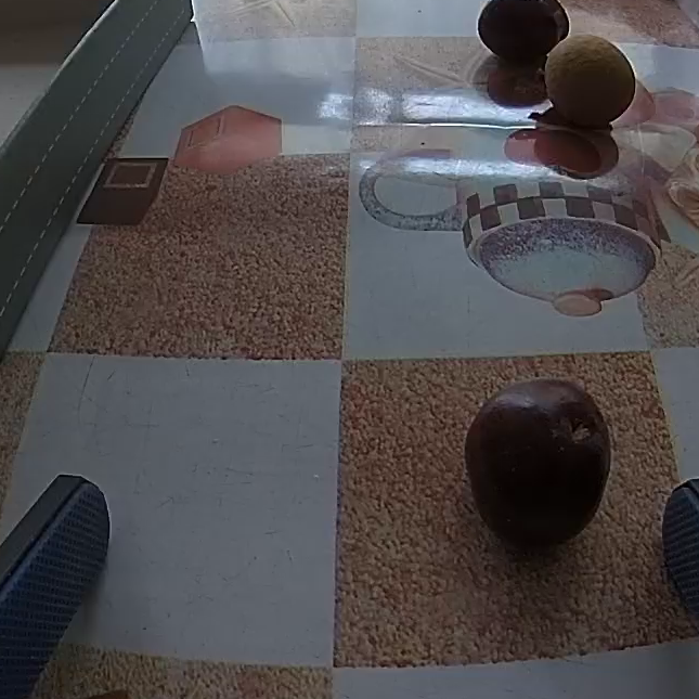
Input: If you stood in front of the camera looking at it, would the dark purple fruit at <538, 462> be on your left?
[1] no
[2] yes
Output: [2]
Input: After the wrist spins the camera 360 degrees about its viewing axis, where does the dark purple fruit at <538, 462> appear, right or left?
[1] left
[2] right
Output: [2]
